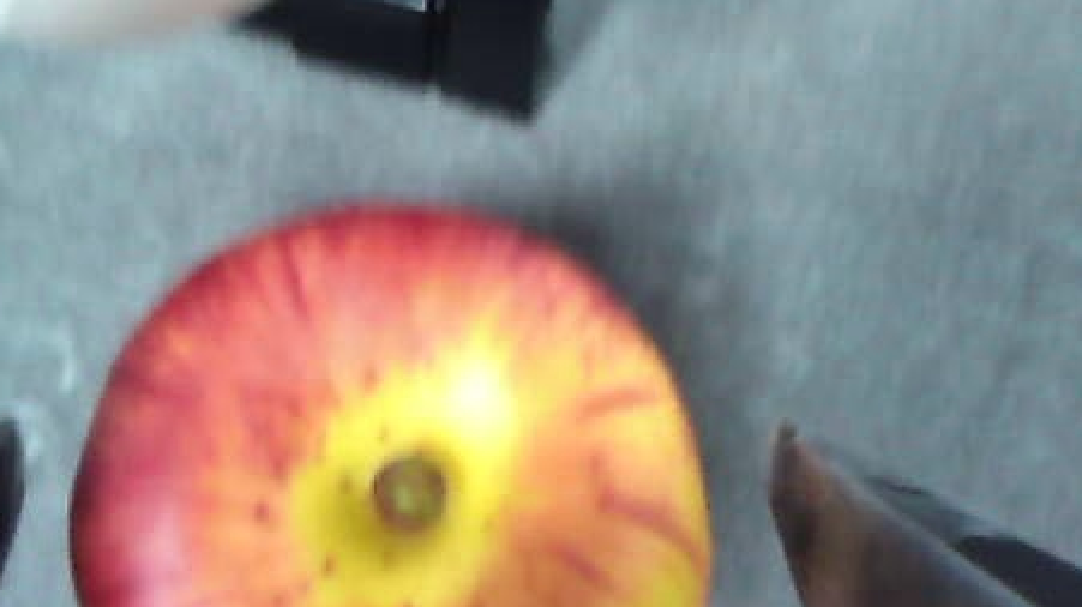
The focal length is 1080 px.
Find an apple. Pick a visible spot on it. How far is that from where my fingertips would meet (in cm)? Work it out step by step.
Where the fingertips would meet: pixel (402, 450), depth ≈ 13.4 cm
Apple: pixel (392, 509), depth ≈ 10.5 cm
Ahead = object depth - fingertip depth = 10.5 - 13.4 = -2.9 cm
Right of the fingertips ≈ -0.1 cm
Down from the fingertips ≈ 0.0 cm
Straight-line distance = √(ahead² + right² + down²) = √((-2.9)² + (-0.1)² + 0.0²) = 2.9 cm
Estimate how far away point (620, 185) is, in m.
0.18
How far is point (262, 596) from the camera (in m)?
0.10
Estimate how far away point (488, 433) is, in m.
0.11
